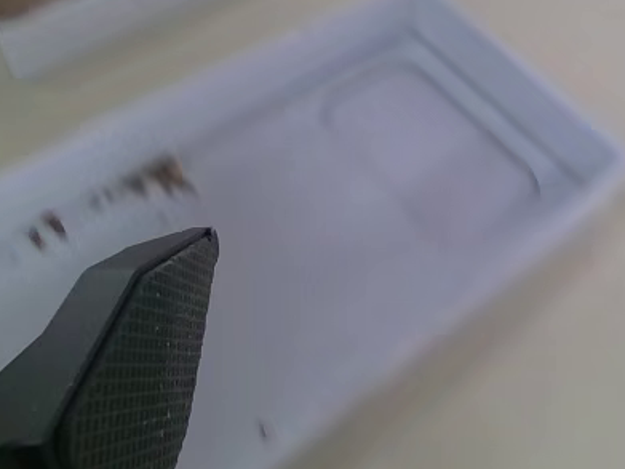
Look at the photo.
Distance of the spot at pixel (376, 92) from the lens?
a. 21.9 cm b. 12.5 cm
a
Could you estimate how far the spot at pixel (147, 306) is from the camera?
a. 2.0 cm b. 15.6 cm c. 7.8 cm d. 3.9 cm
c
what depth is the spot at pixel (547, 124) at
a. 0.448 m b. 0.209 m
b
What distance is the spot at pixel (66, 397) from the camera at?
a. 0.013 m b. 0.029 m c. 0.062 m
c
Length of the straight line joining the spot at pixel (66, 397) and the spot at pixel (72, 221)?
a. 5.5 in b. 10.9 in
a
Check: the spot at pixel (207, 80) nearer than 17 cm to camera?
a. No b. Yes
a
